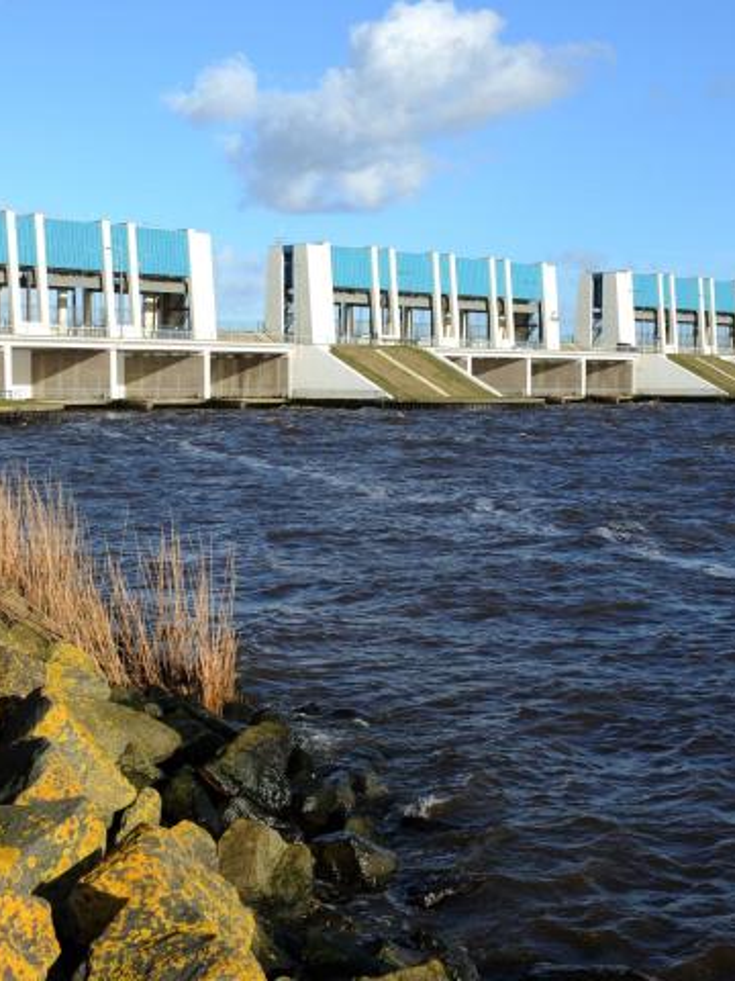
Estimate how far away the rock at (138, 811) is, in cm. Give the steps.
Edges: (157, 790), (114, 842)
Physical size ≈ 38.1 cm
Apparent size = √((157 - 114)² + (842 - 790)²) = 67 px
Focal length ≈ 1220 px
Depth = focal length · physical size / apparent size = 1220 · 38.1 / 67 = 693.8 cm
